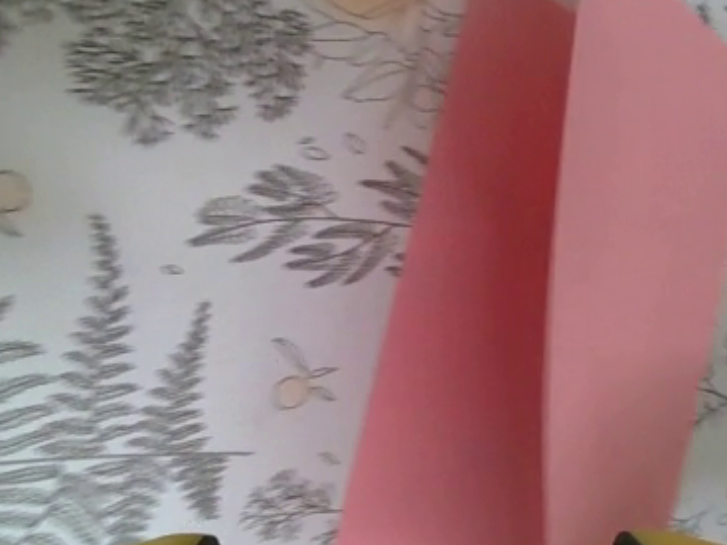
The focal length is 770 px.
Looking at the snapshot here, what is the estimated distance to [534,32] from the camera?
19.4 cm

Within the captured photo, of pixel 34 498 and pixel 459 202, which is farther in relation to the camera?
pixel 459 202

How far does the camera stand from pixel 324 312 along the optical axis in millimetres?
178

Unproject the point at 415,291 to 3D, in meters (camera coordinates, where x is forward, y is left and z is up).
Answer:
(0.191, -0.013, -0.005)

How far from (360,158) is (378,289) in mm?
31

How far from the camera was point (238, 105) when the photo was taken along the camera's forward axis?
158 mm

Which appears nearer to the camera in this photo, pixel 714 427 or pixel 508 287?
pixel 508 287

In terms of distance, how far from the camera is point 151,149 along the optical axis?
15.1 centimetres

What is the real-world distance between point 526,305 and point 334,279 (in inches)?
2.33

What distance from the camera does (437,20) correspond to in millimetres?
180

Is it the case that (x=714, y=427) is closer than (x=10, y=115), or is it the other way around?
(x=10, y=115)

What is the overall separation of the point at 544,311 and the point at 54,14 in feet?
0.455

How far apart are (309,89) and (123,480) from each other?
9.0 cm

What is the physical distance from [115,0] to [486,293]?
0.111 m

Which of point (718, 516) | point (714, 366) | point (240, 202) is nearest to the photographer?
point (240, 202)

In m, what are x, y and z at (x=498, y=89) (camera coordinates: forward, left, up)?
(0.192, -0.034, 0.046)

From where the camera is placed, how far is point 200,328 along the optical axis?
16.3cm

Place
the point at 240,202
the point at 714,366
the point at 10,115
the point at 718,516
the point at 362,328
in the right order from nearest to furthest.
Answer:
the point at 10,115
the point at 240,202
the point at 362,328
the point at 714,366
the point at 718,516

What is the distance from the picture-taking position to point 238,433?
0.566ft

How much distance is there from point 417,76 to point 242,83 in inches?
1.73

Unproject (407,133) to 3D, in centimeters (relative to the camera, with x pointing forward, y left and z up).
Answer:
(18.1, -1.1, 3.3)

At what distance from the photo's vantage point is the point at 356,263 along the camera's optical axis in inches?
7.10

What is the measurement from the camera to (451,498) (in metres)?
0.206
